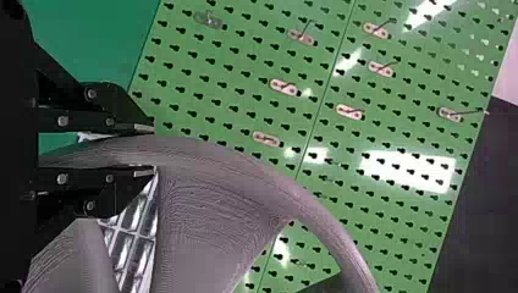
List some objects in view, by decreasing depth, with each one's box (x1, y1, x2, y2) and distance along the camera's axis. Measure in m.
- metal pegboard hook: [437, 107, 490, 123]; 0.760 m
- metal pegboard hook: [369, 61, 399, 77]; 0.741 m
- metal pegboard hook: [363, 18, 397, 39]; 0.739 m
- green pegboard: [131, 0, 518, 293]; 0.729 m
- metal pegboard hook: [336, 104, 365, 121]; 0.728 m
- metal pegboard hook: [288, 20, 315, 45]; 0.714 m
- metal pegboard hook: [270, 78, 299, 96]; 0.710 m
- metal pegboard hook: [253, 132, 281, 148]; 0.705 m
- metal pegboard hook: [193, 10, 224, 29]; 0.682 m

